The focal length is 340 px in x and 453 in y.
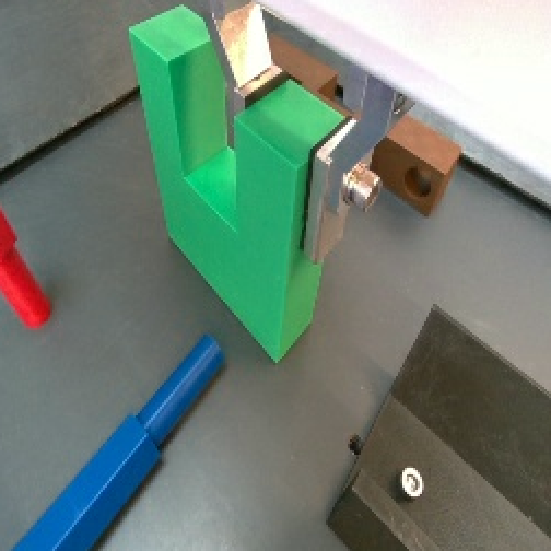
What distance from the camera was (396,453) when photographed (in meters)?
0.163

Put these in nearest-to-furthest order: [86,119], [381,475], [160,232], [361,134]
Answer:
[361,134], [381,475], [160,232], [86,119]

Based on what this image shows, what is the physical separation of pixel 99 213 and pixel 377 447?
0.206 metres

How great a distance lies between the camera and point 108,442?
0.143 m

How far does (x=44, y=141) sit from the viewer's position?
0.834ft

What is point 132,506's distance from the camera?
150 millimetres

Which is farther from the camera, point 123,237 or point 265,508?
point 123,237

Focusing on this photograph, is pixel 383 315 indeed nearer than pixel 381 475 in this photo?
No

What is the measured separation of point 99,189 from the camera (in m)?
0.244

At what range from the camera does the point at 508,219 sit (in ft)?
0.831

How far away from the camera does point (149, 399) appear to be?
159mm

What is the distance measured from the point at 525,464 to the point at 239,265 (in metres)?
0.149

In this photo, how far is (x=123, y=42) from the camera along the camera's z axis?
0.289 metres

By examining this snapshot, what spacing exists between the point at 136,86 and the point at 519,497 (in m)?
0.338

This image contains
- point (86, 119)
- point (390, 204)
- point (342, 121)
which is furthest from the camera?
point (86, 119)

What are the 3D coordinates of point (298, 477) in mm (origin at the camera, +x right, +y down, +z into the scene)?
(11, 71, 160)

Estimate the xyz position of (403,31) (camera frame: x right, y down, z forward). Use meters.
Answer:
(0.025, -0.036, 0.067)

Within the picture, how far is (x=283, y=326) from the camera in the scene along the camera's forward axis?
0.589 ft

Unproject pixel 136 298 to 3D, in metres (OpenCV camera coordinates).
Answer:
(-0.083, 0.010, 0.202)

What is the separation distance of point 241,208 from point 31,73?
0.209 meters

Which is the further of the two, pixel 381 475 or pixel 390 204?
pixel 390 204

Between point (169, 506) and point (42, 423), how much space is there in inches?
2.85

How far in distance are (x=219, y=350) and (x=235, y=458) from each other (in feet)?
0.129
